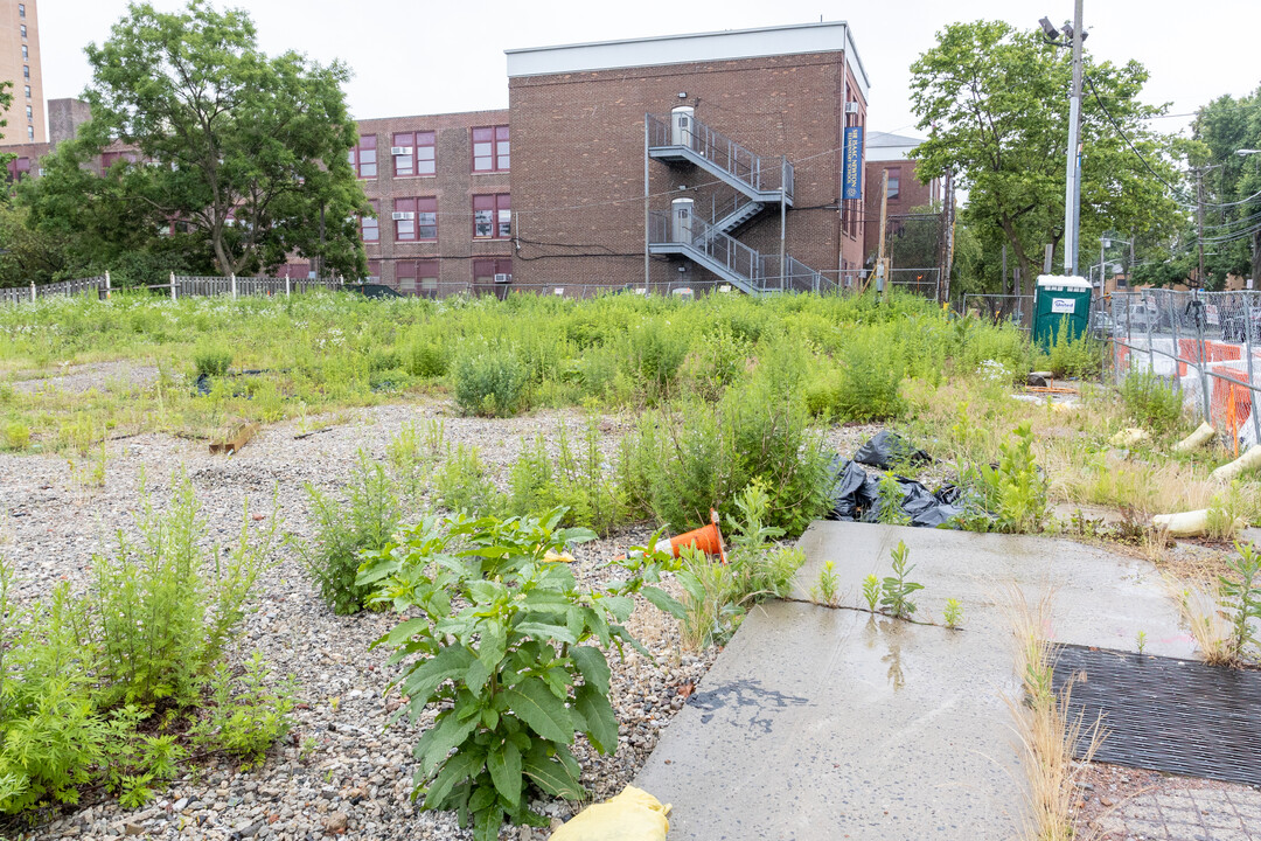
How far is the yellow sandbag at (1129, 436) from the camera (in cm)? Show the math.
Edge pixels: (1109, 438), (1150, 438)
True size ≈ 37.1 cm
Apparent size = 1150 - 1109 = 41 px
Focal length ≈ 870 px
Depth = focal length × true size / apparent size = 870 × 37.1 / 41 = 787.2 cm
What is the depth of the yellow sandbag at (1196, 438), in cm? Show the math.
Edge pixels: (1179, 452), (1211, 426)
True size ≈ 36.2 cm
Apparent size = √((1211 - 1179)² + (452 - 426)²) = 41 px
Depth = focal length × true size / apparent size = 870 × 36.2 / 41 = 768.1 cm
